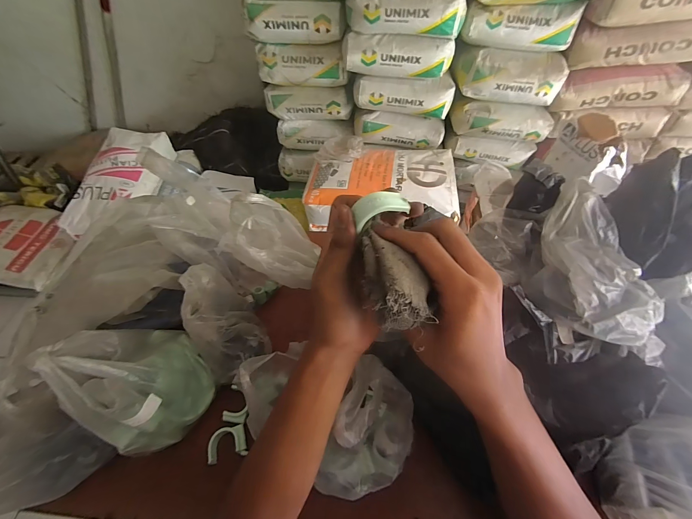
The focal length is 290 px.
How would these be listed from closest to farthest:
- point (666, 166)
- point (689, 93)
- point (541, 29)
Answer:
1. point (666, 166)
2. point (541, 29)
3. point (689, 93)

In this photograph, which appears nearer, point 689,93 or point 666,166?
point 666,166

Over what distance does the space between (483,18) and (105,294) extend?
1.196m

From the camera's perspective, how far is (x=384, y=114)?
113.8cm

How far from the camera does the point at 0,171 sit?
1773 mm

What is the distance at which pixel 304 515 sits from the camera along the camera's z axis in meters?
0.358

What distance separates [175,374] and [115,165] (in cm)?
112.0

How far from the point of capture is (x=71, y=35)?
1.879m

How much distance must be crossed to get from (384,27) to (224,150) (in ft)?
3.027

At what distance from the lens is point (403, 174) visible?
1.011 meters

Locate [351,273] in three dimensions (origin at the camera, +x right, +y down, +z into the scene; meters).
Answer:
(0.004, 0.010, 0.219)

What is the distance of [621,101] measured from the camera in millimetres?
1007

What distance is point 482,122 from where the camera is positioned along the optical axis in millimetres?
1090

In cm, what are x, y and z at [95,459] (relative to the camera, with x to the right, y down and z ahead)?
(-32.4, 25.9, 38.0)

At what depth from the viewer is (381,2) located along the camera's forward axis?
2.819 ft

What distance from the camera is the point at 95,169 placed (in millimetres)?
1113

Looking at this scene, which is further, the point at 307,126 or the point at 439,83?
the point at 307,126

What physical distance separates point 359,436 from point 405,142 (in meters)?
1.122

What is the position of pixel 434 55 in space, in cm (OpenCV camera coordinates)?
(28.1, -64.8, 93.1)

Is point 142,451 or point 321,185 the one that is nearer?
point 142,451

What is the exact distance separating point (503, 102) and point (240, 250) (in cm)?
109.5

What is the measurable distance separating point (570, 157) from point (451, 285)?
3.093 feet

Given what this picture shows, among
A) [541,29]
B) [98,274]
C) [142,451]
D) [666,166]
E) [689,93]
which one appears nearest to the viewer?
[666,166]
